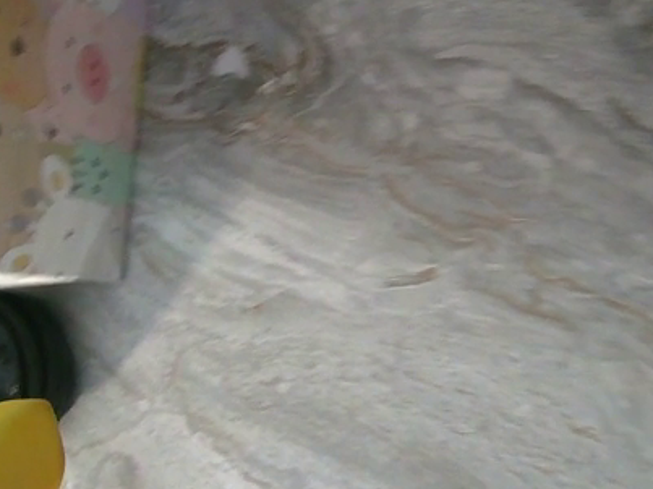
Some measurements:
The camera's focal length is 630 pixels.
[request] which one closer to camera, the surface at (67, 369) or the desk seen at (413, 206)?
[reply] The desk seen at (413, 206).
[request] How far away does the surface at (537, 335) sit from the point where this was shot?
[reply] Approximately 25.8 centimetres.
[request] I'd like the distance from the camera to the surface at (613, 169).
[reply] Approximately 25.2 centimetres.
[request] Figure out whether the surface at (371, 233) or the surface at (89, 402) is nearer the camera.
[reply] The surface at (371, 233).
